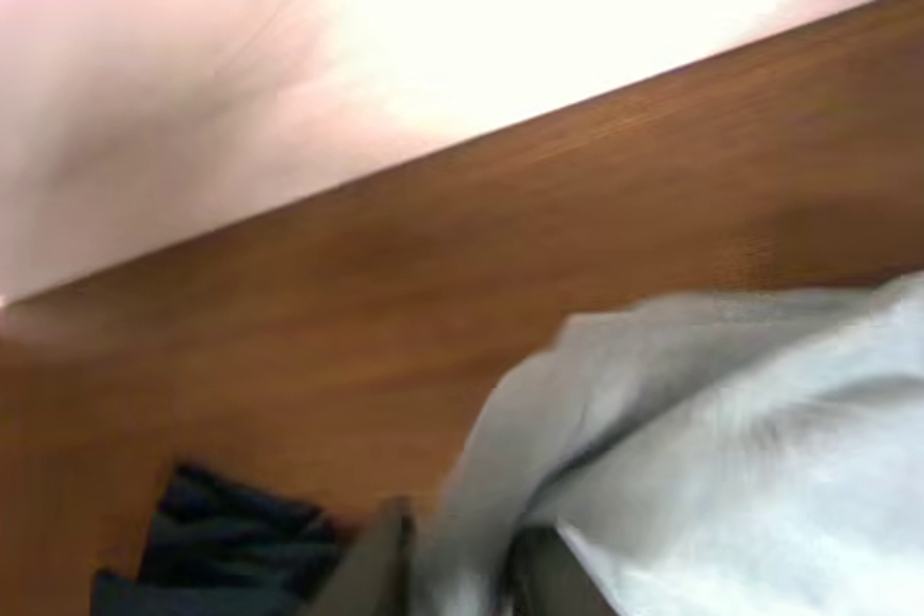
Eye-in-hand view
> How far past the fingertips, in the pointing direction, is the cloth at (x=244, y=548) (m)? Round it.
0.22 m.
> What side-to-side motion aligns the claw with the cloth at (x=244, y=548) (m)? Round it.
0.14 m to the left.
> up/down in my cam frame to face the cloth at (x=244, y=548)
Down.
